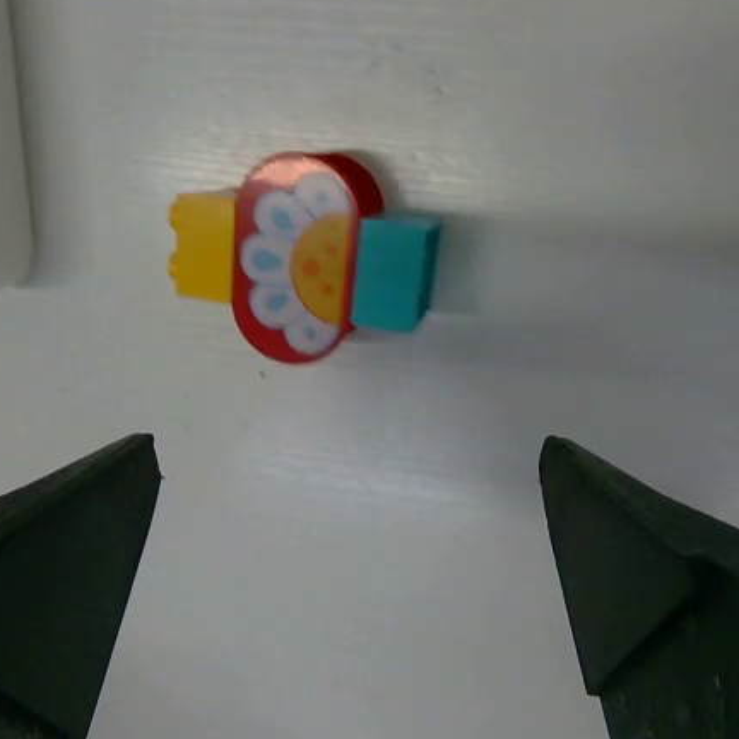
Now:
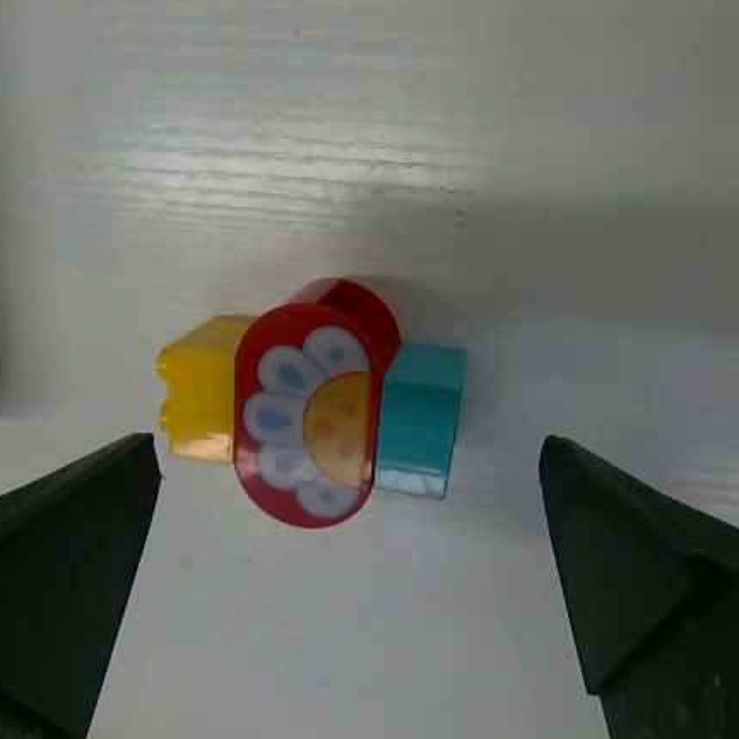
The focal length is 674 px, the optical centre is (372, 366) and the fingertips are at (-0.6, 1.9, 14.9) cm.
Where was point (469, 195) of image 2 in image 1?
[447, 75]
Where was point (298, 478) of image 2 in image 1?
[286, 316]
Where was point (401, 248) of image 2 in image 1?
[385, 121]
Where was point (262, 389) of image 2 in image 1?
[257, 231]
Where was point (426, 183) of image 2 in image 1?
[409, 63]
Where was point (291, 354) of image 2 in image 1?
[283, 199]
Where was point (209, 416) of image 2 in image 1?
[212, 263]
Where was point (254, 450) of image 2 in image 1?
[248, 290]
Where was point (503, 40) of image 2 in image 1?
out of view
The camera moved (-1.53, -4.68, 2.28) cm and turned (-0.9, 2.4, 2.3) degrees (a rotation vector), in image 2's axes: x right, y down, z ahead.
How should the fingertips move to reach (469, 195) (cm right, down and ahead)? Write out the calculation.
Same point in image 1: (447, 75)
Lens distortion: small
Corrected for the turn = (447, 75) rotated by (0.9, -2.4, -2.3) degrees = (407, 61)
Parallax in y = 61 - 195 = -134 px
Pixels from centre = 61 - 366 = -305 px
Depth = (focal length * move down - pixels from centre * move ahead) / parallax = (674 * (-4.68) - (-305) * 2.28) / (-134) = (-3154.32 - (-695.4)) / (-134) = -2458.92 / (-134) = 18.4 cm
Right of the camera = (x - centre x) * depth / focal length = (469 - 372) * 18.4 / 674 = 2.6 cm
Down from the camera = (y - centre y) * depth / focal length = (195 - 366) * 18.4 / 674 = -4.7 cm
Offset = (right, down, depth) - fingertips = (2.6, -4.7, 18.4) - (-0.6, 1.9, 14.9) = (3.2, -6.6, 3.5) cm
Between the fingers? no
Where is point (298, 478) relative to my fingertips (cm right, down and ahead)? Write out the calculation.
Same point in image 1: (286, 316)
Lens distortion: small
Corrected for the turn = (286, 316) rotated by (0.9, -2.4, -2.3) degrees = (255, 309)
Parallax in y = 309 - 478 = -169 px
Pixels from centre = 309 - 366 = -57 px
Depth = (focal length * move down - pixels from centre * move ahead) / parallax = (674 * (-4.68) - (-57) * 2.28) / (-169) = (-3154.32 - (-129.96)) / (-169) = -3024.36 / (-169) = 17.9 cm
Right of the camera = (x - centre x) * depth / focal length = (298 - 372) * 17.9 / 674 = -2.0 cm
Down from the camera = (y - centre y) * depth / focal length = (478 - 366) * 17.9 / 674 = 3.0 cm
Offset = (right, down, depth) - fingertips = (-2.0, 3.0, 17.9) - (-0.6, 1.9, 14.9) = (-1.4, 1.1, 3.0) cm
Between the fingers? no
